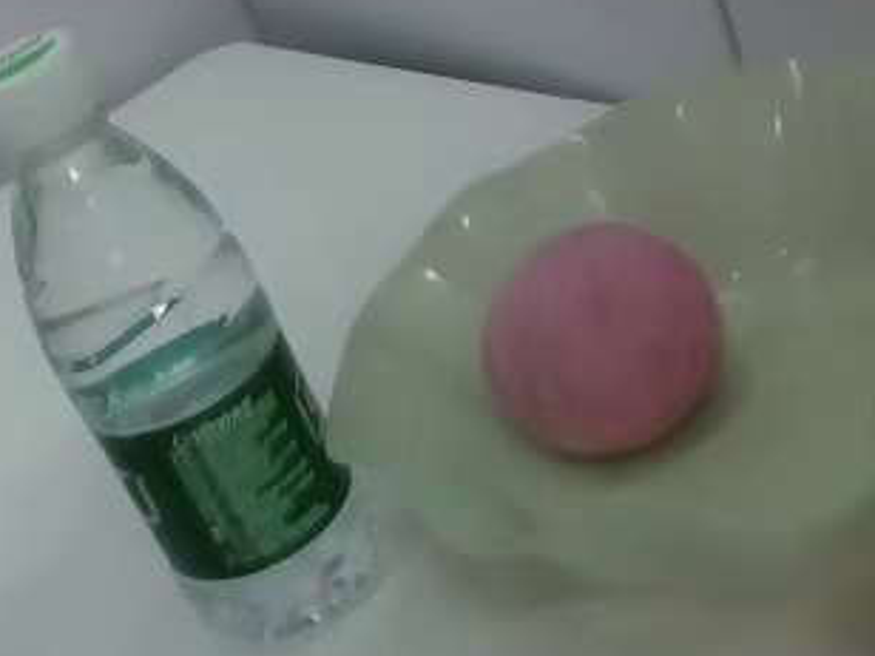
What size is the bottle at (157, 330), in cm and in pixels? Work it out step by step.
Actual span ≈ 18.2 cm
Endpoints: (14, 43), (307, 629)
Span in the image = √((307 - 14)² + (629 - 43)²) = 655 px
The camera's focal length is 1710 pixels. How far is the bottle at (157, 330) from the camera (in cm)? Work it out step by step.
Depth = focal length × actual span / span in the image = 1710 × 18.2 / 655 = 47.5 cm
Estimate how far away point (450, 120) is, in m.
0.721
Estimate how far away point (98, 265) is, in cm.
43.0
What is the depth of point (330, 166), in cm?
73.9
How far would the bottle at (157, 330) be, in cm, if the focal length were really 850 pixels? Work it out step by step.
Depth = focal length × actual span / span in the image = 850 × 18.2 / 655 = 23.6 cm
